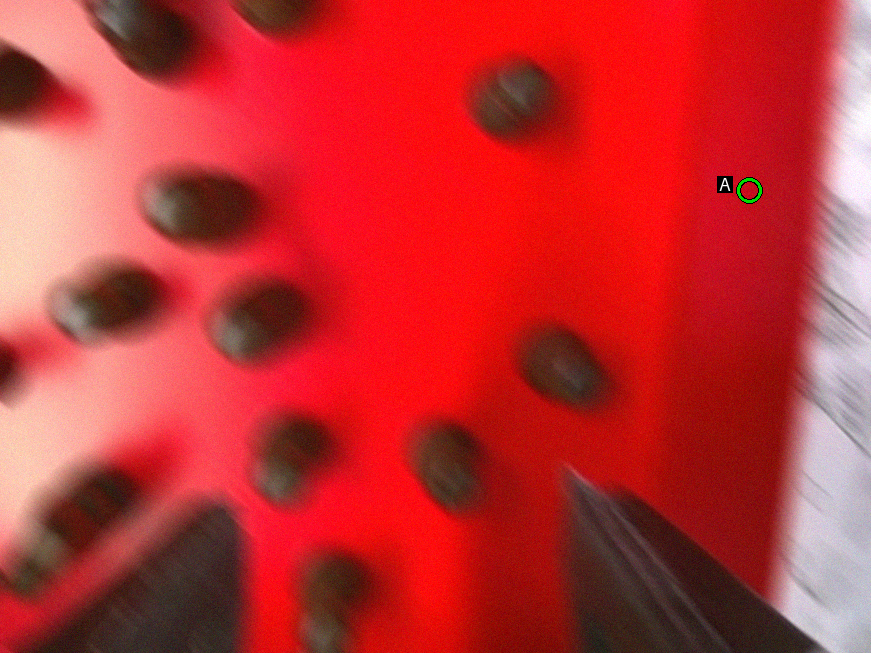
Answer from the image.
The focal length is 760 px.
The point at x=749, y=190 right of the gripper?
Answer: yes
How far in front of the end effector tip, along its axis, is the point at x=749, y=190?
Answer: ~6.4 centimeters
